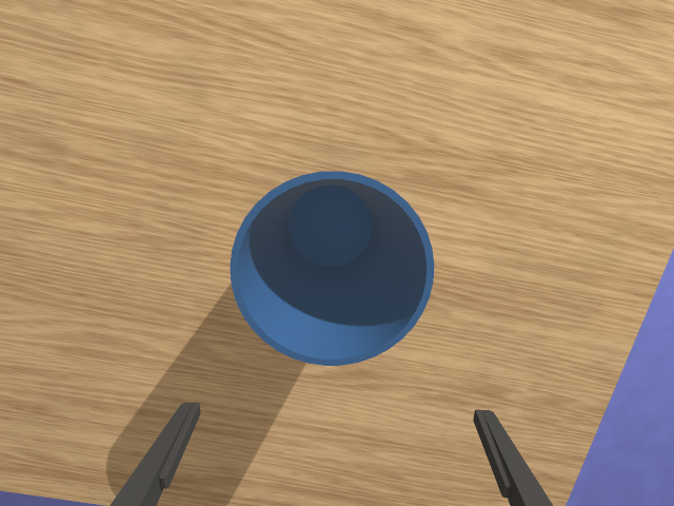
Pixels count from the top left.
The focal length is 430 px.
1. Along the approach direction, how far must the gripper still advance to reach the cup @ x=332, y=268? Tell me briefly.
Still 139 millimeters.
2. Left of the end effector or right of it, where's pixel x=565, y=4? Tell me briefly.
Confirmed: right.
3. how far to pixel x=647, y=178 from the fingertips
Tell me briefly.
Close to 247 millimeters.
